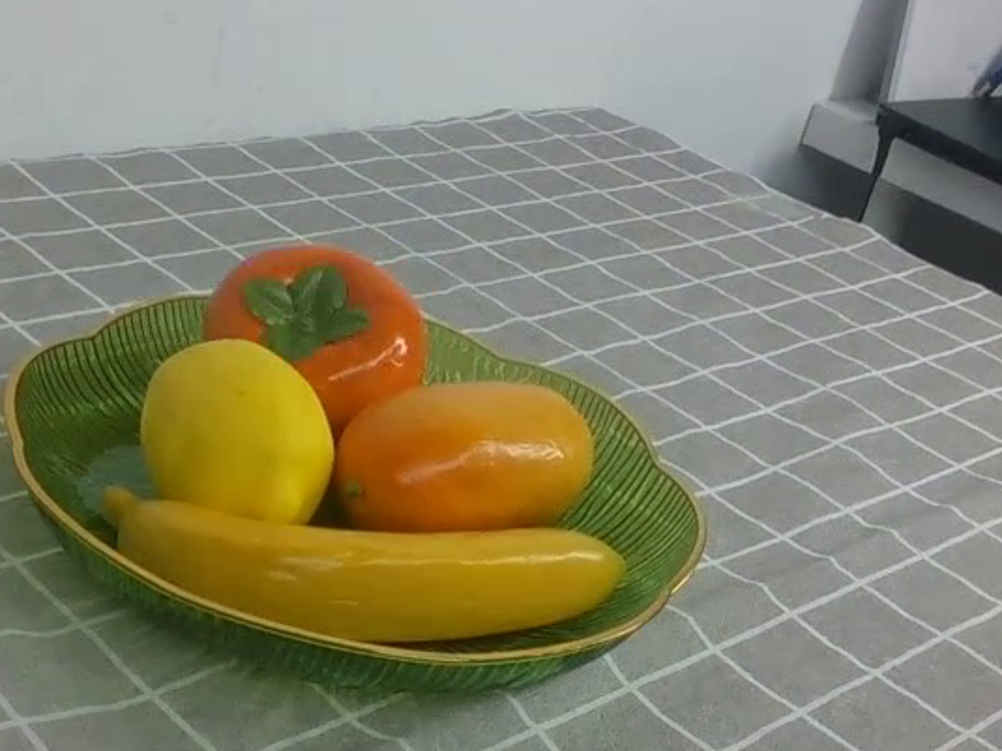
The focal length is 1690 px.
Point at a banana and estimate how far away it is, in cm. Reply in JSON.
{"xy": [336, 581], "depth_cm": 54.0}
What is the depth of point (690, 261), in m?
1.002
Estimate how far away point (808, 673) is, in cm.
62.9
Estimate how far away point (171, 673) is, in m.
0.542
